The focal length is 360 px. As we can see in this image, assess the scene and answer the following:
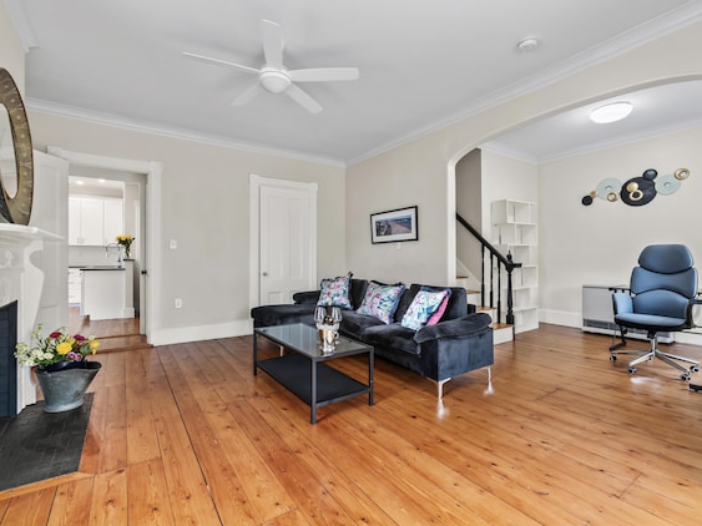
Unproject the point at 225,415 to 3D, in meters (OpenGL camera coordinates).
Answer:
(-0.85, -1.04, -2.44)

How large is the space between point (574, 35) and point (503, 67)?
548mm

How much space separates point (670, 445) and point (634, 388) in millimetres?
1022

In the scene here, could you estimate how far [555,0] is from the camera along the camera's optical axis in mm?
2297

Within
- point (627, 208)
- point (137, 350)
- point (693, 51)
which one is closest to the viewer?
point (693, 51)

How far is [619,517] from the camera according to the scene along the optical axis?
149 centimetres

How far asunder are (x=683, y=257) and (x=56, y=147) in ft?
21.5

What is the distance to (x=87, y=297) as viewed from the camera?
6084 mm

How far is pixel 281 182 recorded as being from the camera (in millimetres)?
5209

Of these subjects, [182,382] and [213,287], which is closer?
[182,382]

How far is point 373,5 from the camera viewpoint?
233 centimetres

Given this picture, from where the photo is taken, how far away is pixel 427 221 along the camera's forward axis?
14.5 ft

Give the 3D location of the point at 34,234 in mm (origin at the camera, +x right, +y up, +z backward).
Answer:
(-1922, 169, -2176)

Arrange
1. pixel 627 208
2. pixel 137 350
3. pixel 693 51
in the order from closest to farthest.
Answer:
pixel 693 51 < pixel 137 350 < pixel 627 208

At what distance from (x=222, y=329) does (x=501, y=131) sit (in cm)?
403

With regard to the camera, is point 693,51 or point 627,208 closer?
point 693,51

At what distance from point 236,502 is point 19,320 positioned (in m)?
2.08

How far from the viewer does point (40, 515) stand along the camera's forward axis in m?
1.48

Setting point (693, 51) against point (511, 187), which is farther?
point (511, 187)

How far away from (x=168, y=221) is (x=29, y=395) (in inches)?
93.2

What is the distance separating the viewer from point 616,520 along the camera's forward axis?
1474 mm

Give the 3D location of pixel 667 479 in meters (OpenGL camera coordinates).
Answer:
(1.52, -1.04, -1.76)

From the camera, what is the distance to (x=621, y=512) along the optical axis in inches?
59.8
